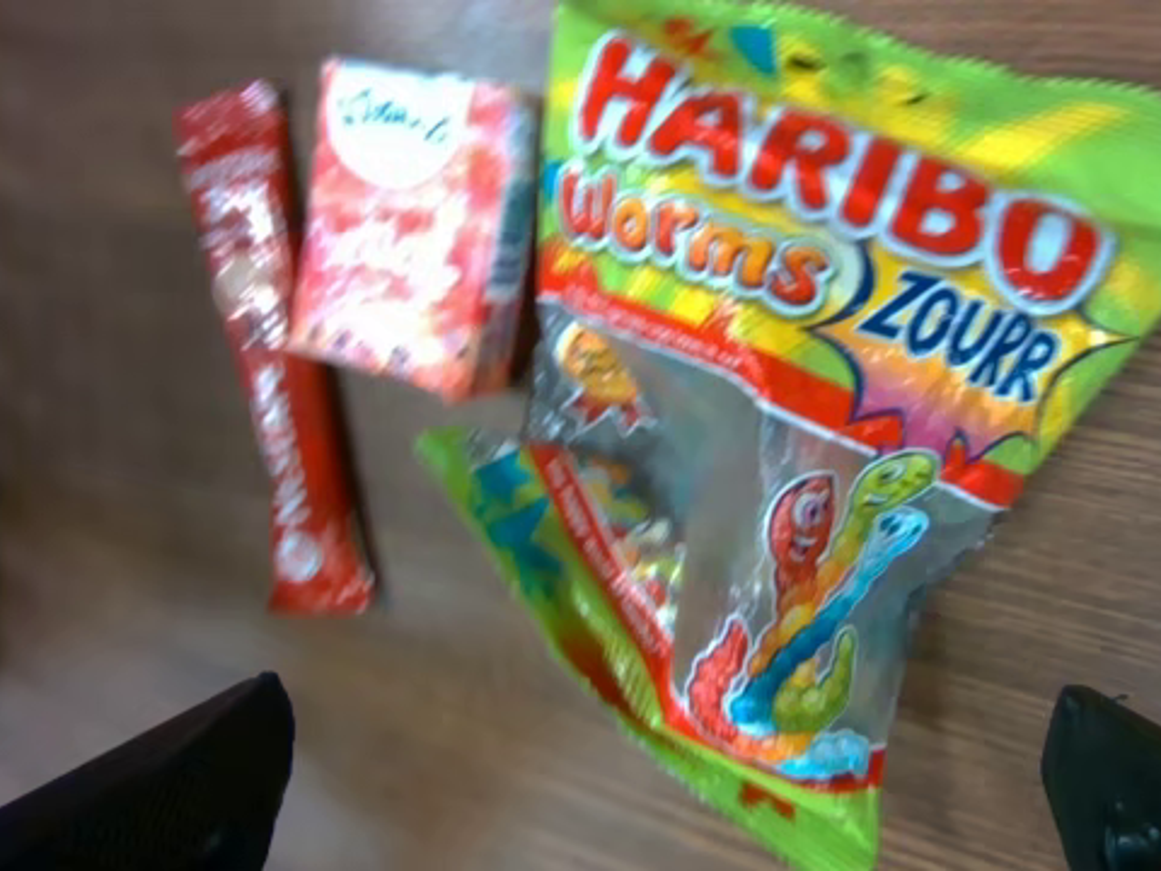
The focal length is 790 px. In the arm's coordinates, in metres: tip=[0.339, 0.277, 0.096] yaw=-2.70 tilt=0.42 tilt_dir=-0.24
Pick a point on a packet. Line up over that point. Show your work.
Packet: pixel (230, 129)
Going straight down, the gripper lands at: (770, 565)
Gap right in the image: about -0.167 m
Gap up in the image: about 0.098 m
Image right, in the arm's axes = (cos(yaw), sin(yaw)) = (cos(-2.70), sin(-2.70)) = (-0.904, -0.427)
Image up, in the arm's axes = (-sin(yaw), cos(yaw)) = (0.427, -0.904)
Move = gap right * image right + gap up * image up = -0.167 * (-0.904, -0.427) + 0.098 * (0.427, -0.904) = (0.193, -0.017) m
Target = tip + move = (0.339, 0.277) + (0.193, -0.017) = (0.532, 0.260) m
Length of the move = sqrt(0.193^2 + (-0.017)^2) = 0.194 m
Already lined up (within 0.02 m)? 0.194 >= 0.02, so no
